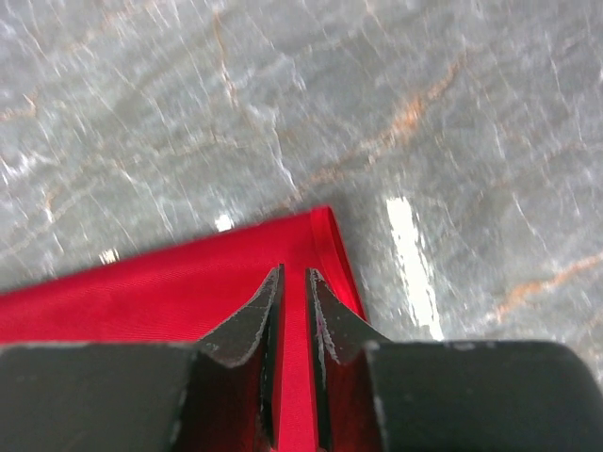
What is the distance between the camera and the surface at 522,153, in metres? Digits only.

0.164

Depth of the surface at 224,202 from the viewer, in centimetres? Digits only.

18.8

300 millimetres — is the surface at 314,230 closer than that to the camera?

yes

